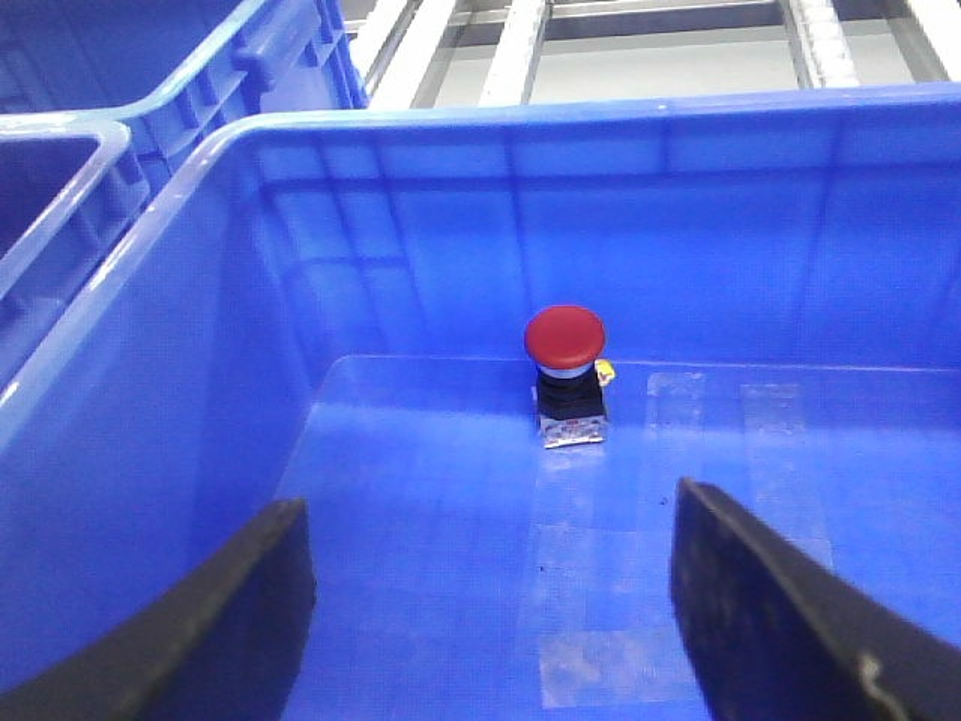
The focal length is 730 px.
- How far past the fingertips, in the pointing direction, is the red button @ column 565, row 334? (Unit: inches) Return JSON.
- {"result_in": 8.7}
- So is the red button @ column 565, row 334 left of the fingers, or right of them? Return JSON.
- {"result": "right"}
